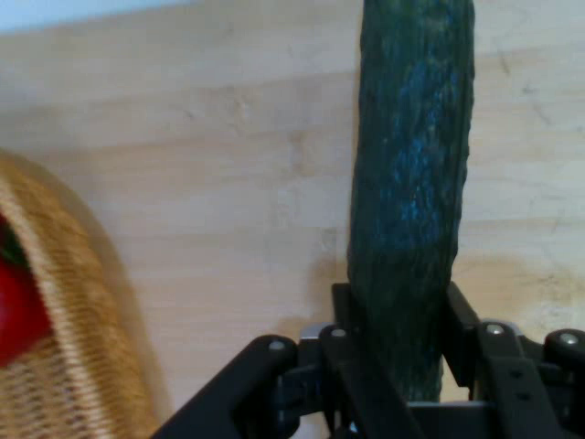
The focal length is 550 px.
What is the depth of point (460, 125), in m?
0.150
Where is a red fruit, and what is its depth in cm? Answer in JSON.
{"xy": [25, 325], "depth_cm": 24.8}
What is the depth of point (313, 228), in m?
0.266
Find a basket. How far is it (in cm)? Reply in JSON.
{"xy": [76, 386], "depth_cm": 21.3}
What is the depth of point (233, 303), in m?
0.277
